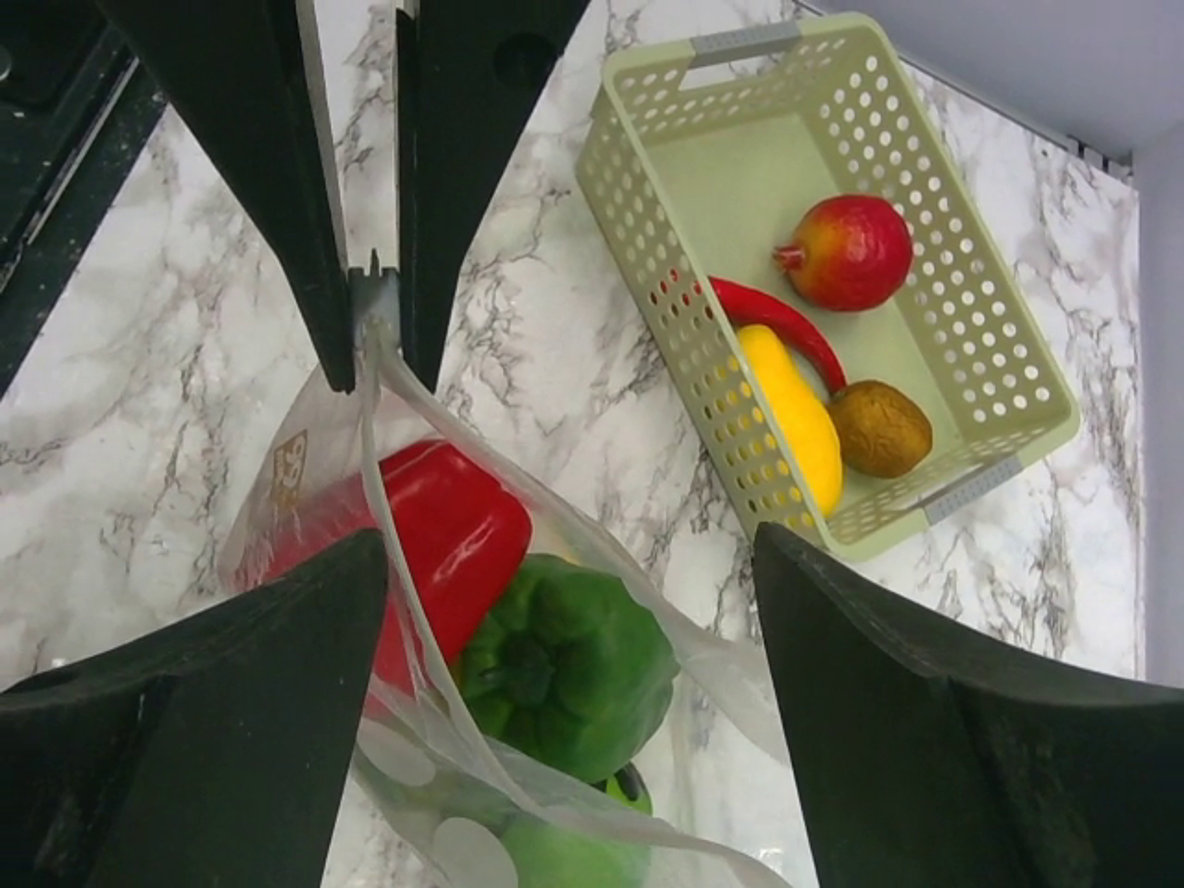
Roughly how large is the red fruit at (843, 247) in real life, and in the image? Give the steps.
Real span ~ 7.1 cm
Endpoints: (808, 212), (891, 294)
Span in pixels = sqrt((891 - 808)**2 + (294 - 212)**2) = 117 px
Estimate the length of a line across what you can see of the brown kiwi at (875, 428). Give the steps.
Real span ~ 6.4 cm
Endpoints: (839, 392), (914, 467)
Span in pixels = sqrt((914 - 839)**2 + (467 - 392)**2) = 106 px
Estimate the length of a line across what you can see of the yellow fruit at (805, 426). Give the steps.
Real span ~ 10.8 cm
Endpoints: (754, 326), (841, 495)
Span in pixels = sqrt((841 - 754)**2 + (495 - 326)**2) = 190 px
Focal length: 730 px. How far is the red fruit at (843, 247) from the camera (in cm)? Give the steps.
Distance = focal length * real span / span in pixels = 730 * 7.1 / 117 = 44.3 cm
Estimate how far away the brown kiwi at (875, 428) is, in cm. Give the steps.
Distance = focal length * real span / span in pixels = 730 * 6.4 / 106 = 44.1 cm
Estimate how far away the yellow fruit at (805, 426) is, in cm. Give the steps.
Distance = focal length * real span / span in pixels = 730 * 10.8 / 190 = 41.5 cm
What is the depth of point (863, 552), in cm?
36.1
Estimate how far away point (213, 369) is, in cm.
36.4
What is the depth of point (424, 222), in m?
0.108
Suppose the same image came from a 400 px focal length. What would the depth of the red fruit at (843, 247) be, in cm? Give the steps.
Distance = focal length * real span / span in pixels = 400 * 7.1 / 117 = 24.3 cm
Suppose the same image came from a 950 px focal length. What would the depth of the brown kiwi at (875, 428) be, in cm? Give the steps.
Distance = focal length * real span / span in pixels = 950 * 6.4 / 106 = 57.4 cm
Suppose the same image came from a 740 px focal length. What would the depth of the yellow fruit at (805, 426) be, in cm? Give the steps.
Distance = focal length * real span / span in pixels = 740 * 10.8 / 190 = 42.1 cm
